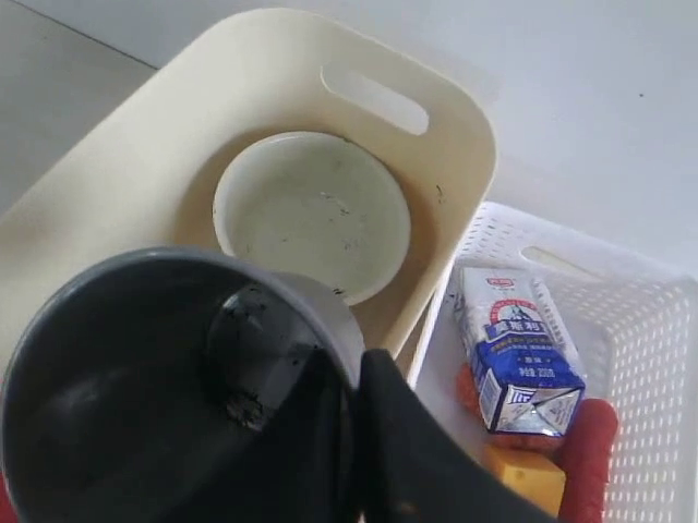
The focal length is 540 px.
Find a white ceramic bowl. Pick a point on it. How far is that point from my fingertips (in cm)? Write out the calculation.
Where the fingertips would meet: at (353, 391), depth: about 12.0 cm
White ceramic bowl: at (307, 206), depth: about 39.6 cm
Forward = object depth - fingertip depth = 39.6 - 12.0 = 27.6 cm
Right of the fingertips: about -3.1 cm
Down from the fingertips: about -5.9 cm
Distance = sqrt(forward^2 + right^2 + down^2) = sqrt(27.6^2 + (-3.1)^2 + (-5.9)^2) = 28.4 cm
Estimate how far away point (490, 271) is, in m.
0.352
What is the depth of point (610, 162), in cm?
31.2
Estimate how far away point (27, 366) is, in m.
0.114
